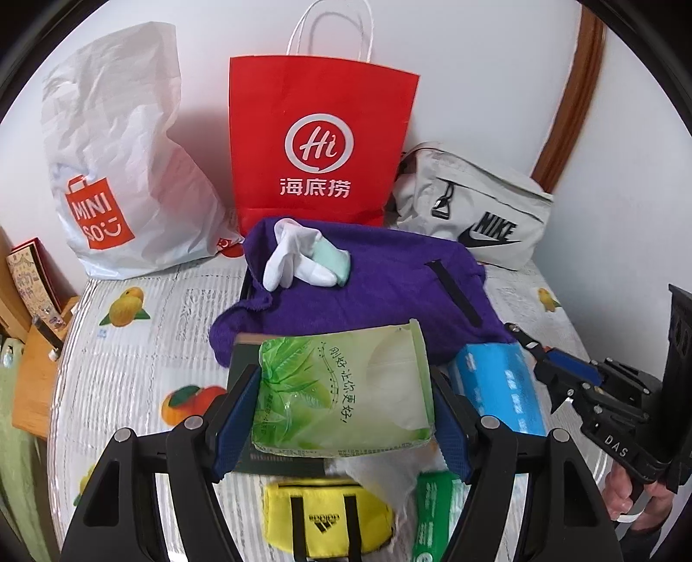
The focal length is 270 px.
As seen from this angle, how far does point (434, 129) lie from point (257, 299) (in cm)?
44.8

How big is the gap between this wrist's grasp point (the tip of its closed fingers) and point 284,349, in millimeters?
32

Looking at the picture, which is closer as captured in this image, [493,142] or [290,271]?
[290,271]

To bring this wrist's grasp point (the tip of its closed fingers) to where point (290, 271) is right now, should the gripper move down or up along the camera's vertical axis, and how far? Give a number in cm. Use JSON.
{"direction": "up", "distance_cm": 7.0}

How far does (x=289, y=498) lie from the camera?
0.579 feet

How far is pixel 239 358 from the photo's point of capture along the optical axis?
0.208 meters

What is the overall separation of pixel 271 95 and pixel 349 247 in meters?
0.247

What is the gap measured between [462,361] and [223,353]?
0.251 metres

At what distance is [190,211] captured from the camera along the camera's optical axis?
0.281m

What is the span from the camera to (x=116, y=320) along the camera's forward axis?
25.8 centimetres

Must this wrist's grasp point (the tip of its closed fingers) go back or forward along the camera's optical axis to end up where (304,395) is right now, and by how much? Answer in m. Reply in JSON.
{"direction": "back", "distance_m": 0.028}

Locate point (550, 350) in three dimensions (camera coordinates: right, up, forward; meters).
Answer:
(0.178, -0.043, 0.172)

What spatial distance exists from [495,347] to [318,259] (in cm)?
24.3

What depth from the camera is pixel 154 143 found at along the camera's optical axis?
17.9 cm

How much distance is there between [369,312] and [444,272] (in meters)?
0.160

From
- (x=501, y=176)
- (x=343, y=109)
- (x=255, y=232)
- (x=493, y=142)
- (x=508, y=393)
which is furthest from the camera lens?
(x=493, y=142)

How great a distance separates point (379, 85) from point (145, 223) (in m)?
0.315

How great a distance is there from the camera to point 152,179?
199mm

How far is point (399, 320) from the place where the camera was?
331mm

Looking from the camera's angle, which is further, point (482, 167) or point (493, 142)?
point (493, 142)

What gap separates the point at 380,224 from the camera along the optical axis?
412 mm

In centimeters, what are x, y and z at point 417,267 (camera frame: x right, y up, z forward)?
(11.8, 5.1, 40.2)

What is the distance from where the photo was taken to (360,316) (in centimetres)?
32.5

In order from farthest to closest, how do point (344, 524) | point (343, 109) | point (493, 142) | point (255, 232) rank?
point (493, 142)
point (255, 232)
point (343, 109)
point (344, 524)

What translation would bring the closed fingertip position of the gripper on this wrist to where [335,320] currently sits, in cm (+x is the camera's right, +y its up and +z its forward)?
(-0.7, 1.1, 18.3)

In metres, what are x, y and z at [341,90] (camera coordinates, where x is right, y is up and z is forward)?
(-0.001, 0.244, 0.237)

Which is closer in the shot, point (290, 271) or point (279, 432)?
point (279, 432)
